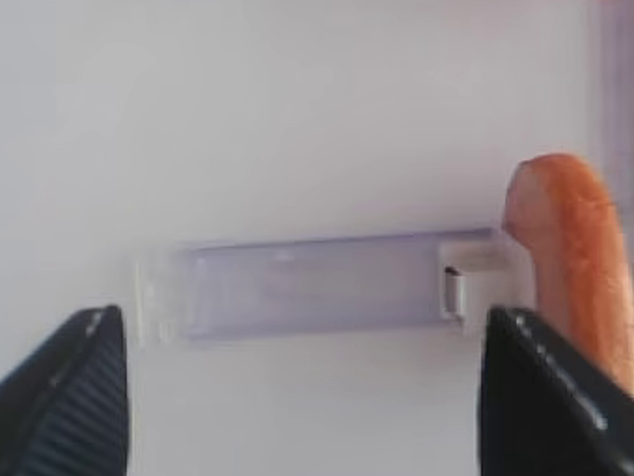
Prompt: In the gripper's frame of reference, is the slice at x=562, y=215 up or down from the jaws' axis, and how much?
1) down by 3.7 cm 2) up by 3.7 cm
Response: 1

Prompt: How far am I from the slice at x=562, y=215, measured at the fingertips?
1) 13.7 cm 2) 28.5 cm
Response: 1

